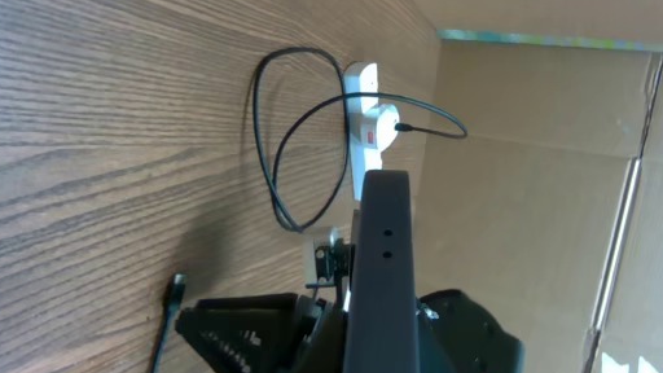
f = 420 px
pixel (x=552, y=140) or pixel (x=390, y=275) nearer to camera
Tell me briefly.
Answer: Should be pixel (x=390, y=275).
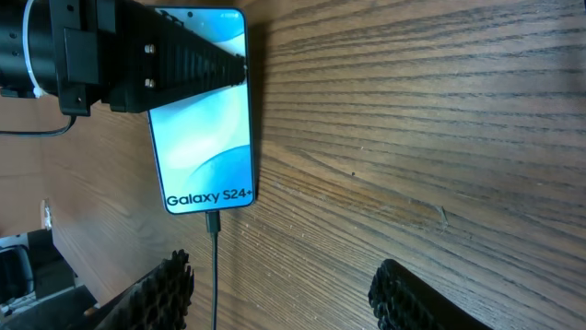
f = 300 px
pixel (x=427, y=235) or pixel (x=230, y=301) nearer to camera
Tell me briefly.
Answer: Should be pixel (x=427, y=235).
